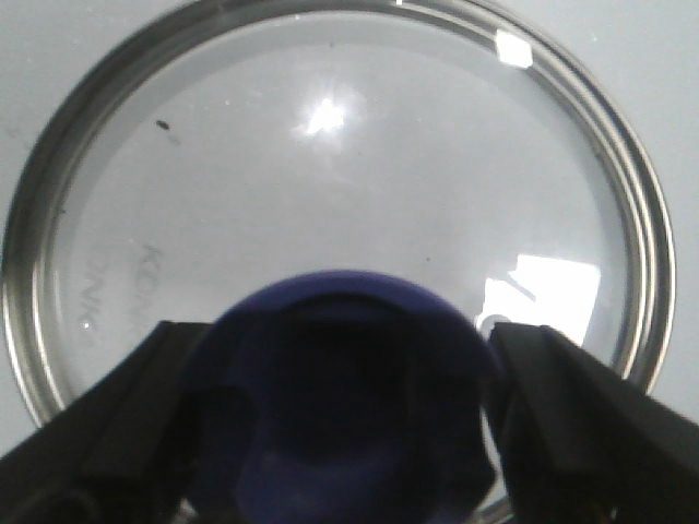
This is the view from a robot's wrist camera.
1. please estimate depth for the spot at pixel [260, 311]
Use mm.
90
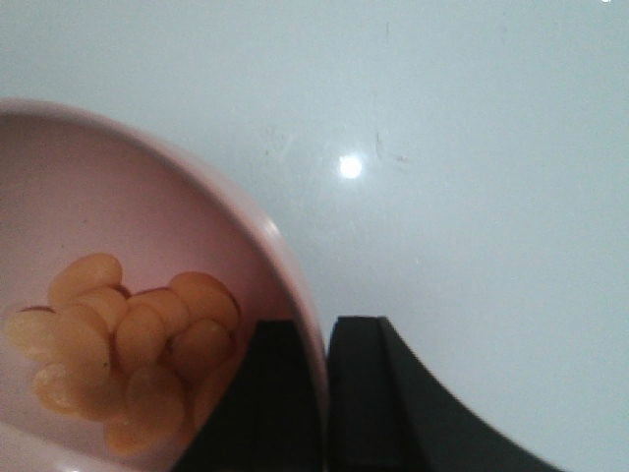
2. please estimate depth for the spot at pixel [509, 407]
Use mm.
263
